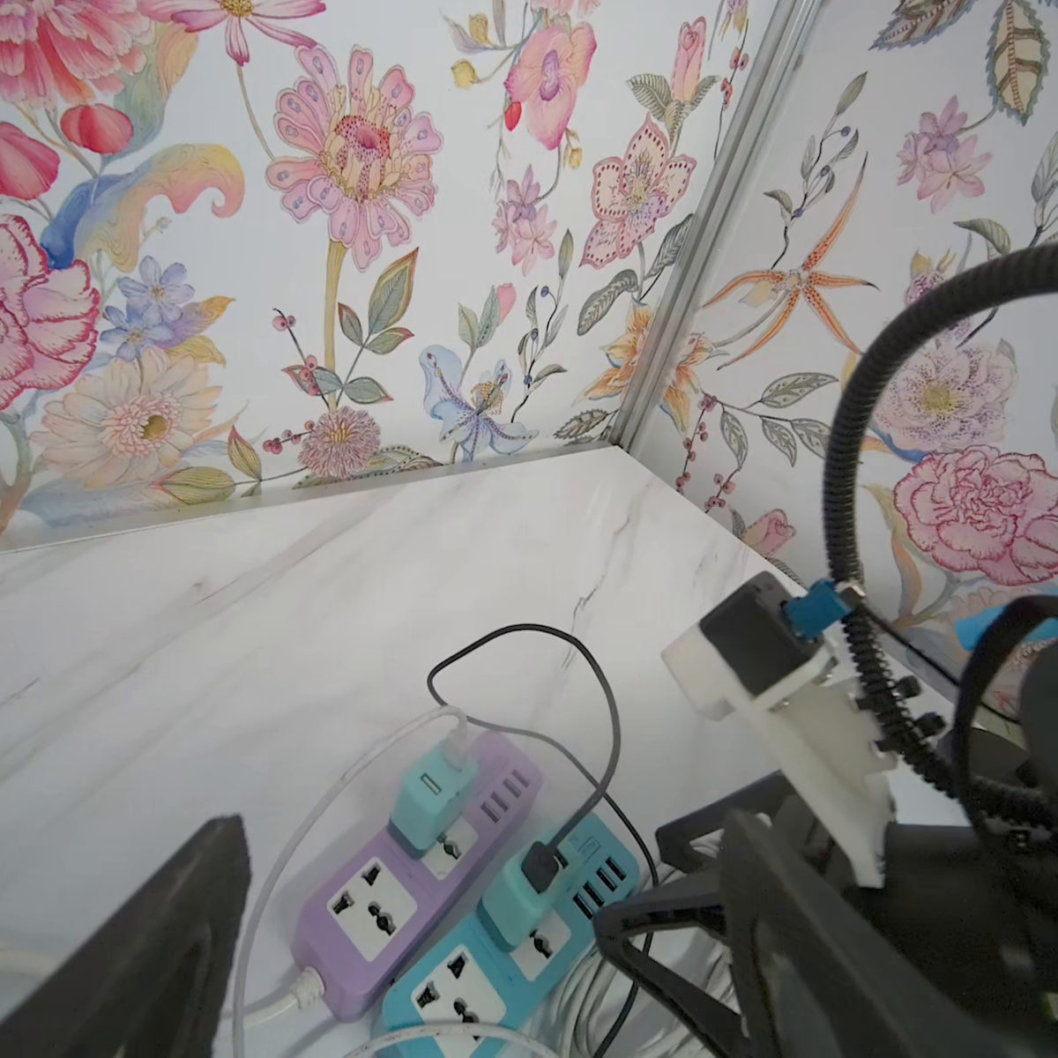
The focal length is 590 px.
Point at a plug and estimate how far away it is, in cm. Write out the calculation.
Location: (437, 784)
Opposite edges: (407, 772), (458, 816)
Apparent span = √((458 − 407)² + (816 − 772)²) = 67 px
True span ≈ 3.4 cm
Distance = focal length × true span / apparent span = 590 × 3.4 / 67 = 29.9 cm
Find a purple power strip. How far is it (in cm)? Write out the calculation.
Location: (391, 890)
Opposite edges: (373, 837), (451, 904)
Apparent span = √((451 − 373)² + (904 − 837)²) = 103 px
True span ≈ 5.1 cm
Distance = focal length × true span / apparent span = 590 × 5.1 / 103 = 29.2 cm
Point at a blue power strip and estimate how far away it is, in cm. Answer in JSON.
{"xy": [467, 982], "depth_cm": 27.6}
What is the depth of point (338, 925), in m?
0.284
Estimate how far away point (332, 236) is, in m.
0.506
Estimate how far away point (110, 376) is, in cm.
46.2
